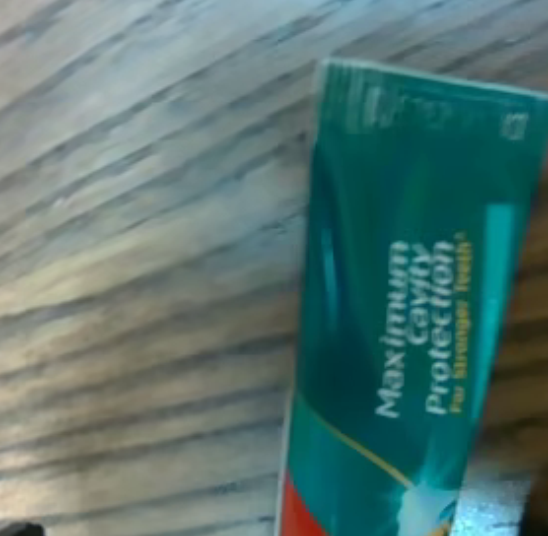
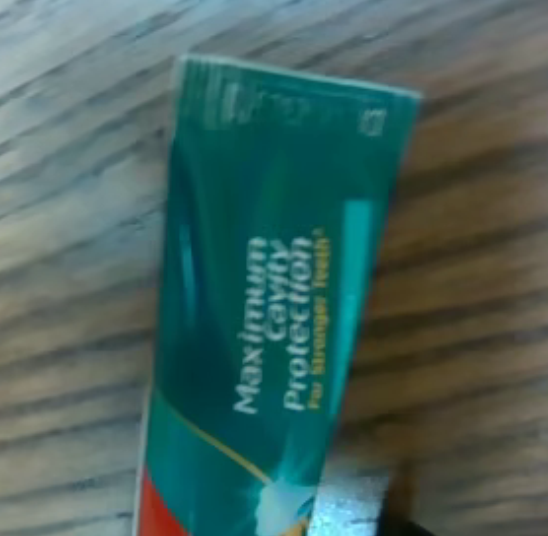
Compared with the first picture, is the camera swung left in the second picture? no
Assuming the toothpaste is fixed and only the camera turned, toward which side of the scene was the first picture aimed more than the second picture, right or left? left
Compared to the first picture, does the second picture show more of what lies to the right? yes
